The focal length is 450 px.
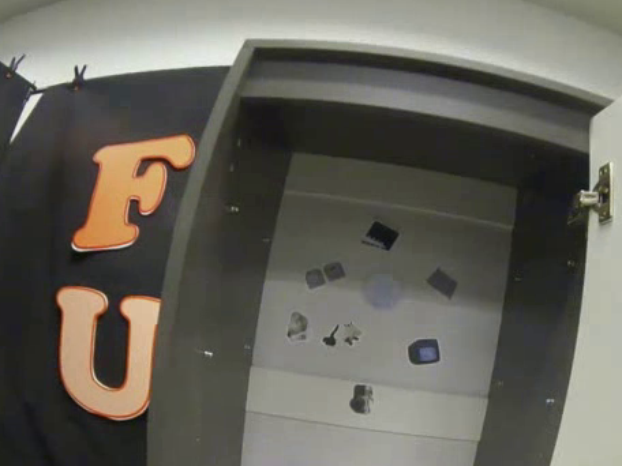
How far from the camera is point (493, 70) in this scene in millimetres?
378

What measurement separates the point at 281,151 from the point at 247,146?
0.546ft

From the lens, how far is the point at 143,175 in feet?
3.16

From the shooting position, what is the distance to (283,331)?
24.62 inches

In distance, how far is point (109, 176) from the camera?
98.5cm

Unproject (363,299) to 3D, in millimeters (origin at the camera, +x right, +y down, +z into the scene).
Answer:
(75, 108, 634)

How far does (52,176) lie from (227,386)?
88.7 cm

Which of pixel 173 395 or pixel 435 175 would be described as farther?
pixel 435 175

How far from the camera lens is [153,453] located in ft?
1.00

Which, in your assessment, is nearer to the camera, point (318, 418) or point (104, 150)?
point (318, 418)

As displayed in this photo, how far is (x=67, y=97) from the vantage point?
114.5 centimetres

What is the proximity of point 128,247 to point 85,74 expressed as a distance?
0.78 meters

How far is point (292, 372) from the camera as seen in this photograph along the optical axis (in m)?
0.60

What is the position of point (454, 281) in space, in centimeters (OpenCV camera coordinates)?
(21.0, 7.7, 63.0)

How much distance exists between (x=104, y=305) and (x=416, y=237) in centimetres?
64.7

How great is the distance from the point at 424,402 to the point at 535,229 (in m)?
0.32

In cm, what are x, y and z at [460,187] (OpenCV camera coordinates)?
(22.8, -9.1, 67.8)

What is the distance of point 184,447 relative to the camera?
0.35m

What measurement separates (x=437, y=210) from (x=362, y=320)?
0.23 metres

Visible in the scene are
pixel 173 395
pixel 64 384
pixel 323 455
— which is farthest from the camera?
pixel 64 384

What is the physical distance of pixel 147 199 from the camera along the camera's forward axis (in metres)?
0.94

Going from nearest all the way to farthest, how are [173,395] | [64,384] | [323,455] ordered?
1. [173,395]
2. [323,455]
3. [64,384]

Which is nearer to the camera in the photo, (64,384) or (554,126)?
(554,126)
